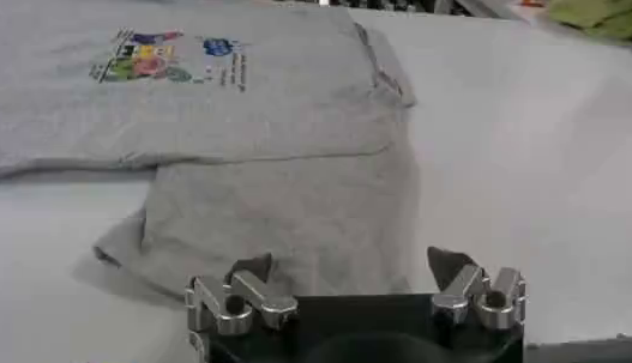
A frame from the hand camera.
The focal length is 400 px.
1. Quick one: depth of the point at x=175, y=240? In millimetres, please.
241
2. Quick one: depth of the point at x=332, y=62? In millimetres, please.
471
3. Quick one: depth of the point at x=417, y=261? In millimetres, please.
244
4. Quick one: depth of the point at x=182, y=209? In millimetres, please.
261
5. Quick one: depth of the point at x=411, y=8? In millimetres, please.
1394
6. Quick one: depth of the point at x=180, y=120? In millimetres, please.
348
